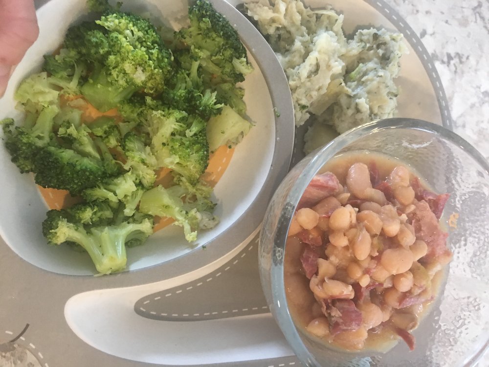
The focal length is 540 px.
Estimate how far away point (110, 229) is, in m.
0.253
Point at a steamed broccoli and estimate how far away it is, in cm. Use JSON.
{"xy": [119, 57], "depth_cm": 23.7}
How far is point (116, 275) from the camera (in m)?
0.249
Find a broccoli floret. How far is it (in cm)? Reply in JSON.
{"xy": [96, 237], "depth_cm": 25.0}
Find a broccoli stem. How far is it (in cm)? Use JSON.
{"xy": [45, 124], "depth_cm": 24.6}
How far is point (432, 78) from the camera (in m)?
0.273
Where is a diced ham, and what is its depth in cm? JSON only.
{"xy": [428, 229], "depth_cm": 24.2}
